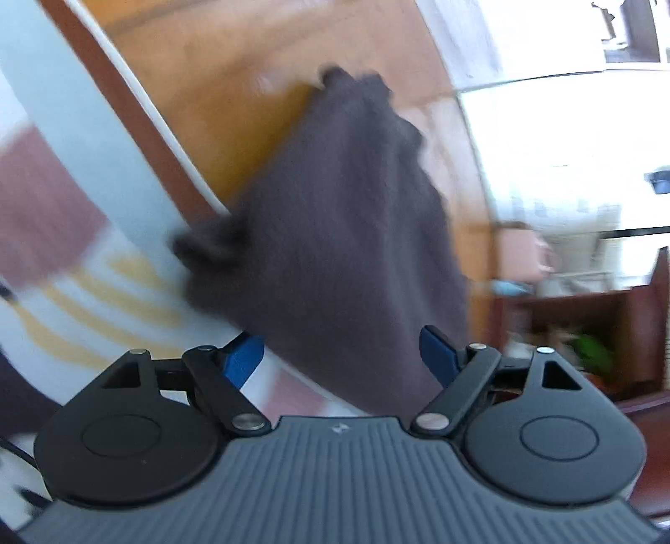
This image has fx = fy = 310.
When you look at this photo, can you tell me which of the two, the surface at x=479, y=136 or the surface at x=202, y=209, is positioned farther away from the camera that took it?
=> the surface at x=479, y=136
Need depth of the surface at x=199, y=29 from the camera.
=> 14 cm
distance camera the surface at x=525, y=51
=> 67 cm
